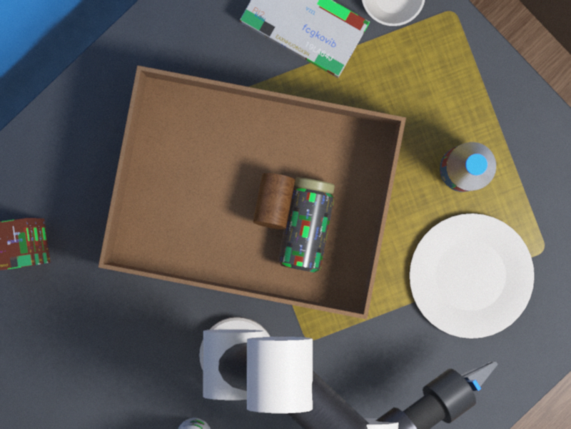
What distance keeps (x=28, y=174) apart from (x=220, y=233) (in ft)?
1.01

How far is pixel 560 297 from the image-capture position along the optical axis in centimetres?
267.5

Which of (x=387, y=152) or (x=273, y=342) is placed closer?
(x=273, y=342)

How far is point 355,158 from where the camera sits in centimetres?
267.2

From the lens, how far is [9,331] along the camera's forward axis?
2675 millimetres

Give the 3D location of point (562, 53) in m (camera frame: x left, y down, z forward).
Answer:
(-0.553, -0.322, 3.490)

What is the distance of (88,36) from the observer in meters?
3.07

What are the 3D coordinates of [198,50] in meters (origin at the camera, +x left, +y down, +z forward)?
(0.133, -0.251, 2.677)

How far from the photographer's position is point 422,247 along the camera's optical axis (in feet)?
8.72

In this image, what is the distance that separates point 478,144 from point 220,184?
0.41 meters

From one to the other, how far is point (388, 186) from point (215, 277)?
31.4cm

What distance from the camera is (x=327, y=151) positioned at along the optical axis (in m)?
2.67

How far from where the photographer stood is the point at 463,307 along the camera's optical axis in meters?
2.67

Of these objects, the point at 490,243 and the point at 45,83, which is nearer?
the point at 490,243

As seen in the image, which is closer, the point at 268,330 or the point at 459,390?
the point at 459,390

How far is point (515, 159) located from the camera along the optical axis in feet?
8.78

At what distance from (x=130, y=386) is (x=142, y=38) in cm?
53.2
